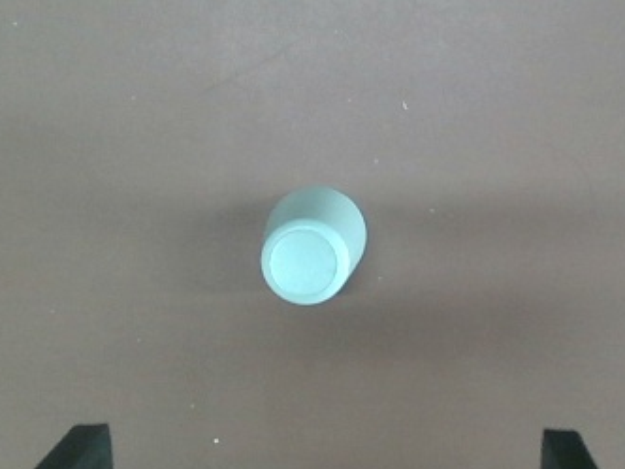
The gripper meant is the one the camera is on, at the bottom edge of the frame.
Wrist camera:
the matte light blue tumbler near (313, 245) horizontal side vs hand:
Left
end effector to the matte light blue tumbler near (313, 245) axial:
294 millimeters
